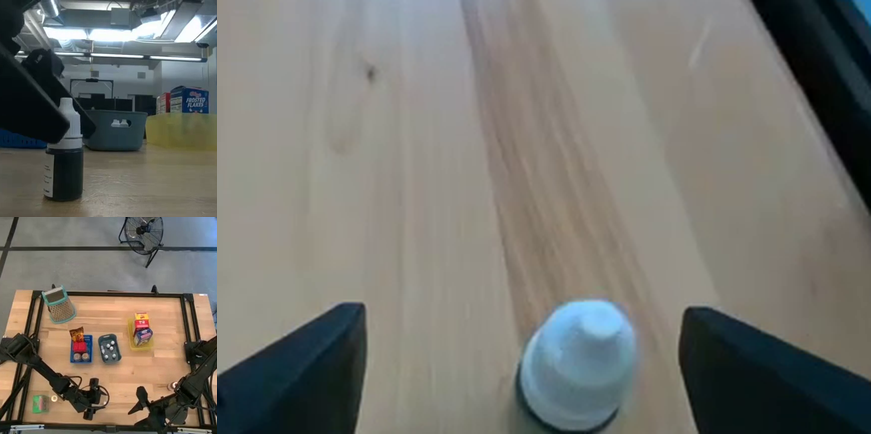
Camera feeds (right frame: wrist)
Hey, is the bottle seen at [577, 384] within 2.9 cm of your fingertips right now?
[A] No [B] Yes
B

